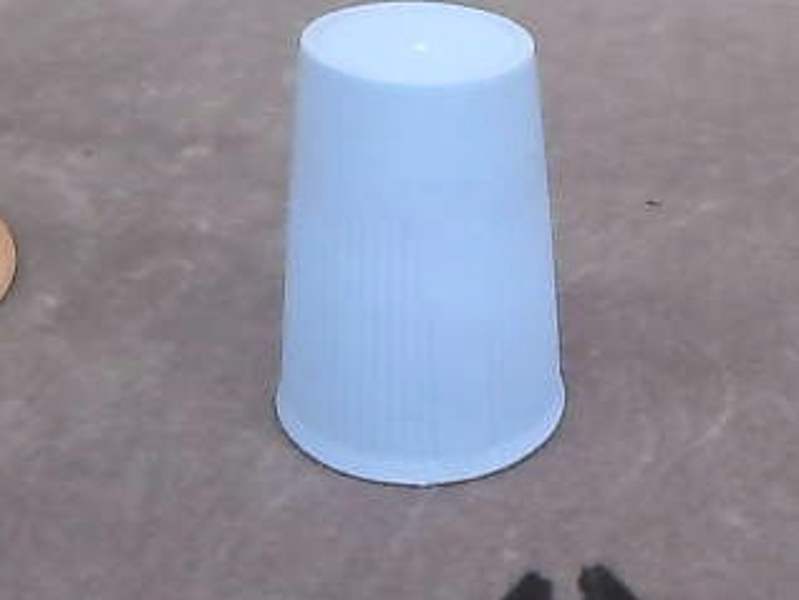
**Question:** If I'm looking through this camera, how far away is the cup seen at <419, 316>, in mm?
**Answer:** The camera is 283 mm from the cup seen at <419, 316>.

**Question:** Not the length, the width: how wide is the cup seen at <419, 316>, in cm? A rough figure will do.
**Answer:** Roughly 7 cm.

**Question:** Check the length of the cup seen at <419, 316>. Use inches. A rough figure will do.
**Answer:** Maybe 5 in.

